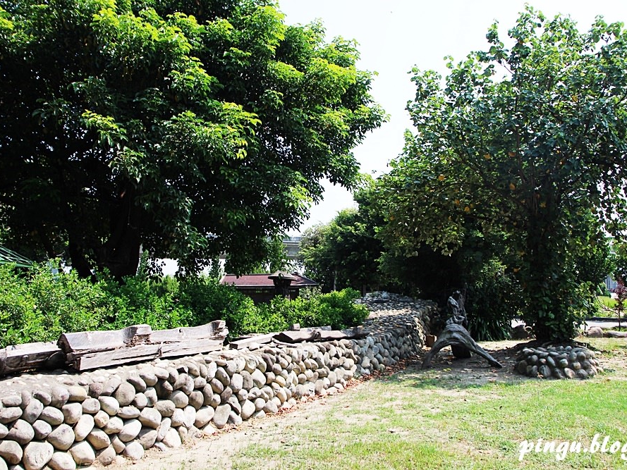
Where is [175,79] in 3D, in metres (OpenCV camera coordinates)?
(-2.06, -2.34, 7.53)

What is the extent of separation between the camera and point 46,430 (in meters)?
4.11

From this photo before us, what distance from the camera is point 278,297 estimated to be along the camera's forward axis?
989 centimetres

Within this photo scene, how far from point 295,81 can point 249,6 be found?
206cm

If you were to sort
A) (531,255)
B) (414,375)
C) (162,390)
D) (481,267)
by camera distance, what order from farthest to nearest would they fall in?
(481,267)
(531,255)
(414,375)
(162,390)

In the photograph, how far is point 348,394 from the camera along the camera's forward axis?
772cm

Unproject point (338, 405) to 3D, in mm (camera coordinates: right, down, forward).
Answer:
(349, 2349, 6901)

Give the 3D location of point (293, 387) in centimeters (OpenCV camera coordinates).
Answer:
(-28, 219, 722)

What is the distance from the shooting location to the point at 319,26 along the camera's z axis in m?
11.2

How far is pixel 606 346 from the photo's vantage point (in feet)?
42.0

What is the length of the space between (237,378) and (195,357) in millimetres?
583

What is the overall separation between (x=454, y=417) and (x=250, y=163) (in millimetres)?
5392

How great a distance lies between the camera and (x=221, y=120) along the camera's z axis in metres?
7.71

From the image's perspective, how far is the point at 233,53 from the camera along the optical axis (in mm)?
8544

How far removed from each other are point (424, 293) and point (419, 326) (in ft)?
15.6

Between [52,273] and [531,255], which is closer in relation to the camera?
[52,273]

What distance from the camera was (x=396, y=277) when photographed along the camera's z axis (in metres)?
17.9

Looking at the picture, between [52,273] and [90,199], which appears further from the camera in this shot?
[90,199]

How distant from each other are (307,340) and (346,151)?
14.9 feet

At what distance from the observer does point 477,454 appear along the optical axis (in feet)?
15.2

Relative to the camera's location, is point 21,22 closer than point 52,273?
No

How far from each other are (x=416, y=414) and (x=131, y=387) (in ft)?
11.1

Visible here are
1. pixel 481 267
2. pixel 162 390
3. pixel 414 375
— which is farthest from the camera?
pixel 481 267
